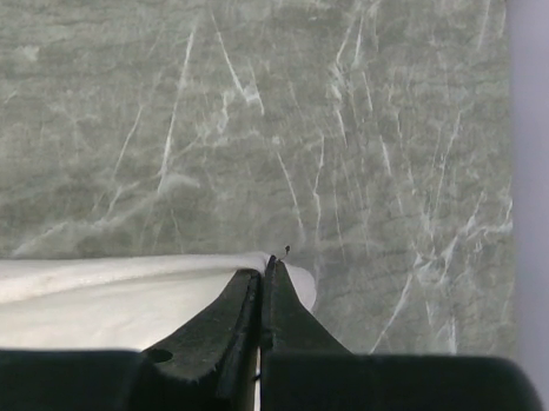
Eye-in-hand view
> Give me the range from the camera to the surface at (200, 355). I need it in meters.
Close to 0.076 meters.
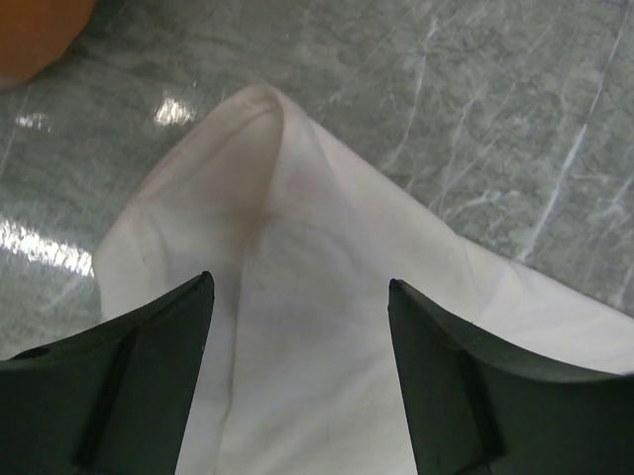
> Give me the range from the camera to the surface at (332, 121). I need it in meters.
Close to 0.199 meters.
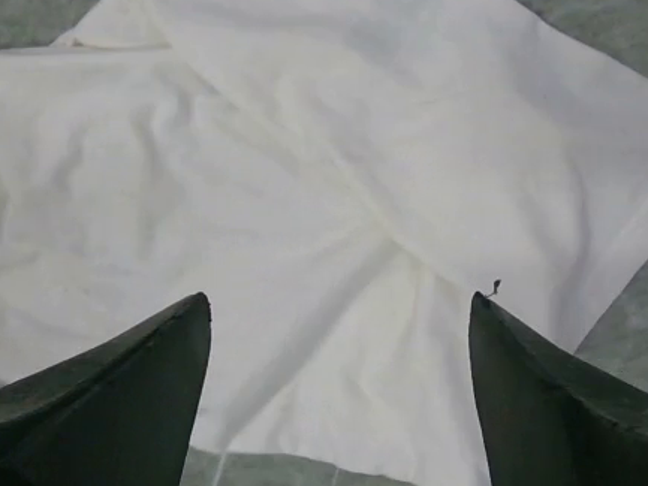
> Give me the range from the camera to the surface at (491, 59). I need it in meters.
Close to 0.320 meters.
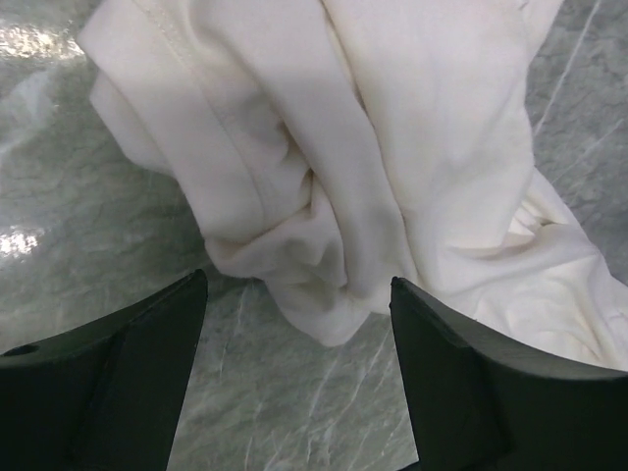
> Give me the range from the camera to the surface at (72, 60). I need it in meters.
Close to 0.134 meters.
